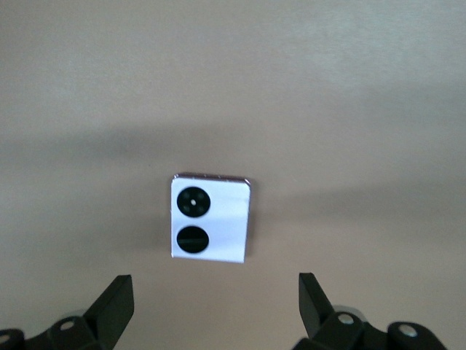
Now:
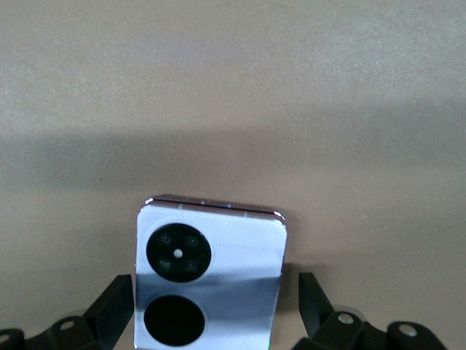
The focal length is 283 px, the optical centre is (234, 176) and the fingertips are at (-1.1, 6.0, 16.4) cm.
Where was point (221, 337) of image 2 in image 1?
[218, 249]
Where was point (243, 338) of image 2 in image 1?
[230, 250]
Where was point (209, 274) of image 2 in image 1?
[210, 212]
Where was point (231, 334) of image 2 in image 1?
[223, 247]
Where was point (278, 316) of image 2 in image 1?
[250, 239]
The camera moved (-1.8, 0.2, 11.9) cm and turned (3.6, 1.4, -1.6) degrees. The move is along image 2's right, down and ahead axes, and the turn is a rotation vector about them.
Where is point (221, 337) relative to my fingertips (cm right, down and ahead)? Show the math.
Match in image 1: (218, 249)
Lens distortion: small
With the camera's turn undone = (218, 249) rotated by (-3.6, -1.4, 1.6) degrees = (208, 268)
Parallax in y = 268 - 337 = -69 px
Pixels from centre = 268 - 176 = 92 px
Depth = (focal length · move down - pixels from centre · move ahead) / parallax = (283 · 0.2 - 92 · 11.9) / (-69) = (56.6 - 1094.8) / (-69) = -1038.2 / (-69) = 15.0 cm
Right of the camera = (x - centre x) · depth / focal length = (221 - 234) · 15.0 / 283 = -0.7 cm
Down from the camera = (y - centre y) · depth / focal length = (337 - 176) · 15.0 / 283 = 8.5 cm
From the fingertips = (right, down, depth) - fingertips = (-0.7, 8.5, 15.0) - (-1.1, 6.0, 16.4) = (0.4, 2.5, -1.4) cm
Between the fingers? no
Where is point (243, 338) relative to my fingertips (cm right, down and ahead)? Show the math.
Match in image 1: (230, 250)
Lens distortion: small
With the camera's turn undone = (230, 250) rotated by (-3.6, -1.4, 1.6) degrees = (221, 269)
Parallax in y = 269 - 338 = -69 px
Pixels from centre = 269 - 176 = 93 px
Depth = (focal length · move down - pixels from centre · move ahead) / parallax = (283 · 0.2 - 93 · 11.9) / (-69) = (56.6 - 1106.7) / (-69) = -1050.1 / (-69) = 15.2 cm
Right of the camera = (x - centre x) · depth / focal length = (243 - 234) · 15.2 / 283 = 0.5 cm
Down from the camera = (y - centre y) · depth / focal length = (338 - 176) · 15.2 / 283 = 8.7 cm
From the fingertips = (right, down, depth) - fingertips = (0.5, 8.7, 15.2) - (-1.1, 6.0, 16.4) = (1.6, 2.7, -1.2) cm
Between the fingers? no
